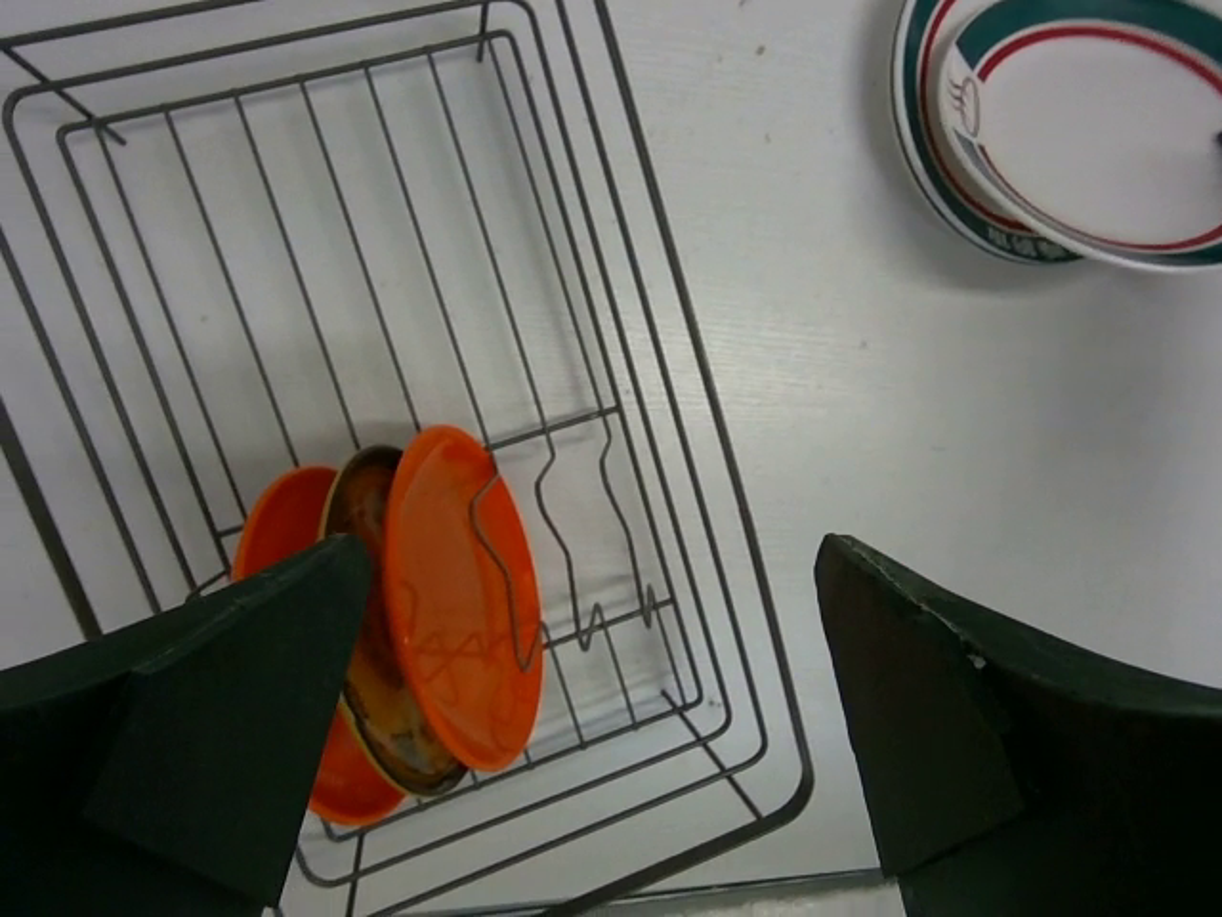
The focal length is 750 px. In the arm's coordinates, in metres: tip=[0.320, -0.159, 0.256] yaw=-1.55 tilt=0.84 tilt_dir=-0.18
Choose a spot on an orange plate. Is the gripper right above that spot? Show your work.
Orange plate: at (455, 600)
Where the gripper would land: (504, 467)
Gap right in the picture ~ -0.027 m
Gap up in the picture ~ -0.045 m
Picture right, in the arm's axes = (cos(yaw), sin(yaw)) = (cos(-1.55), sin(-1.55)) = (0.021, -1.000)
Picture up, in the arm's axes = (-sin(yaw), cos(yaw)) = (1.000, 0.021)
Move = gap right * picture right + gap up * picture up = -0.027 * (0.021, -1.000) + (-0.045) * (1.000, 0.021) = (-0.046, 0.026) m
New position = tip + move = (0.320, -0.159) + (-0.046, 0.026) = (0.274, -0.133) m
Length of the move = sqrt((-0.046)**2 + 0.026**2) = 0.053 m
Lined up (within 0.02 m)? 0.053 >= 0.02, so no
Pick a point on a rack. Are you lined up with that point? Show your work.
Rack: at (319, 234)
Where the gripper would land: (504, 467)
Gap right in the picture ~ -0.090 m
Gap up in the picture ~ 0.118 m
Picture right, in the arm's axes = (cos(yaw), sin(yaw)) = (cos(-1.55), sin(-1.55)) = (0.021, -1.000)
Picture up, in the arm's axes = (-sin(yaw), cos(yaw)) = (1.000, 0.021)
Move = gap right * picture right + gap up * picture up = -0.090 * (0.021, -1.000) + 0.118 * (1.000, 0.021) = (0.116, 0.092) m
New position = tip + move = (0.320, -0.159) + (0.116, 0.092) = (0.436, -0.067) m
Length of the move = sqrt(0.116**2 + 0.092**2) = 0.148 m
Lined up (within 0.02 m)? 0.148 >= 0.02, so no
